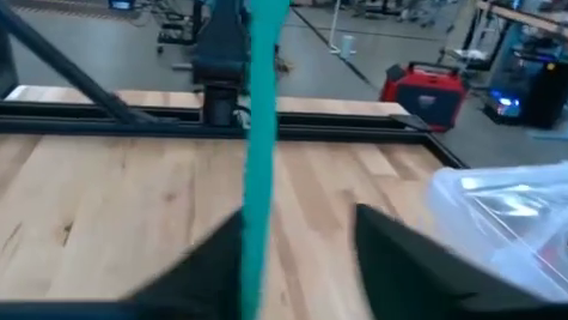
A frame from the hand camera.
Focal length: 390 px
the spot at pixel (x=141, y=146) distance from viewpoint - 22.1 in
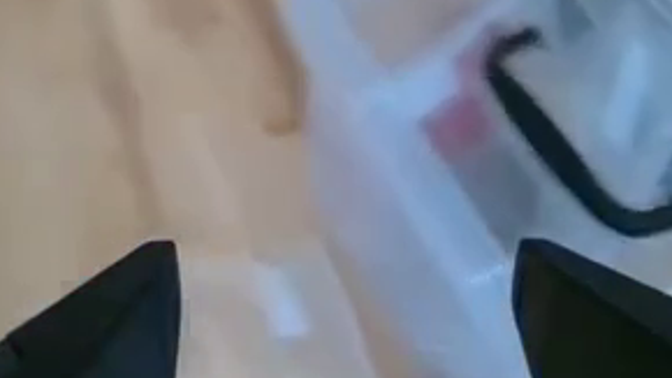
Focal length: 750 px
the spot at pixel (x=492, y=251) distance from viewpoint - 10.2 in
